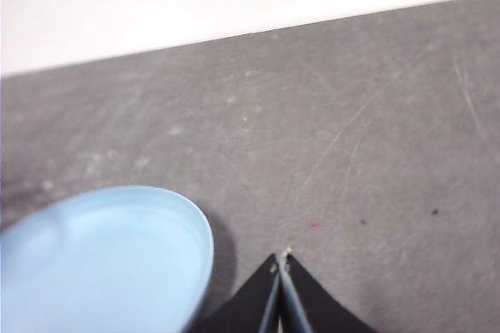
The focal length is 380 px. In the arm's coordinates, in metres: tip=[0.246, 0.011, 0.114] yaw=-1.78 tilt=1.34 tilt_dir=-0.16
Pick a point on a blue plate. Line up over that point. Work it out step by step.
Blue plate: at (113, 262)
Going straight down, the gripper lands: below the picture
Gap right in the picture ≈ -0.148 m
Gap up in the picture ≈ 0.118 m
Picture right, in the arm's axes = (cos(yaw), sin(yaw)) = (cos(-1.78), sin(-1.78)) = (-0.208, -0.978)
Picture up, in the arm's axes = (-sin(yaw), cos(yaw)) = (0.978, -0.208)
Move = gap right × picture right + gap up × picture up = -0.148 × (-0.208, -0.978) + 0.118 × (0.978, -0.208) = (0.146, 0.120) m
Goal = tip + move = (0.246, 0.011) + (0.146, 0.120) = (0.392, 0.131) m
Distance to move = √(0.146² + 0.120²) = 0.189 m
Lined up before the move (within 0.02 m)? 0.189 ≥ 0.02, so no
